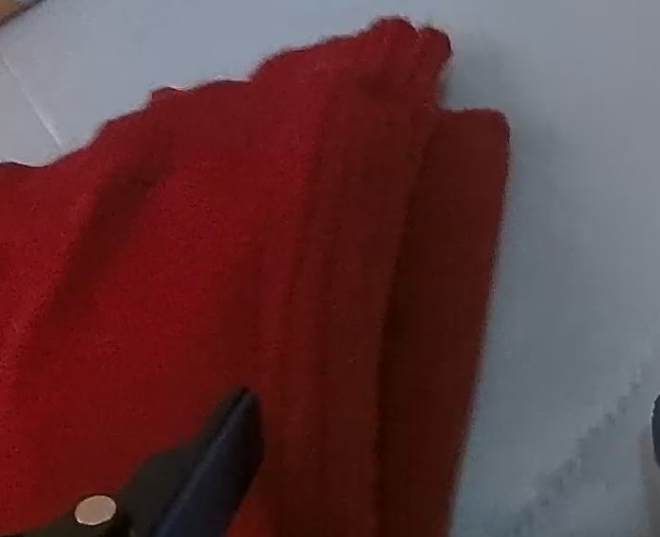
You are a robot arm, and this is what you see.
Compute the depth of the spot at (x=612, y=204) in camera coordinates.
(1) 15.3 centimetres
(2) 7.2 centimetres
(1) 15.3 centimetres
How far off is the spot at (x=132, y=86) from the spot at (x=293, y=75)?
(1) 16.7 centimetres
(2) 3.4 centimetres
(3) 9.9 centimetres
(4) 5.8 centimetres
(1) 16.7 centimetres
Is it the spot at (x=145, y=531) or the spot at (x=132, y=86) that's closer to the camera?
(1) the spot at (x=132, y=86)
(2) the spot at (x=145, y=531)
(2) the spot at (x=145, y=531)
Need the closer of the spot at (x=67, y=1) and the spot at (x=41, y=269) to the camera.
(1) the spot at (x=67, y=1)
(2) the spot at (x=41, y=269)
(2) the spot at (x=41, y=269)
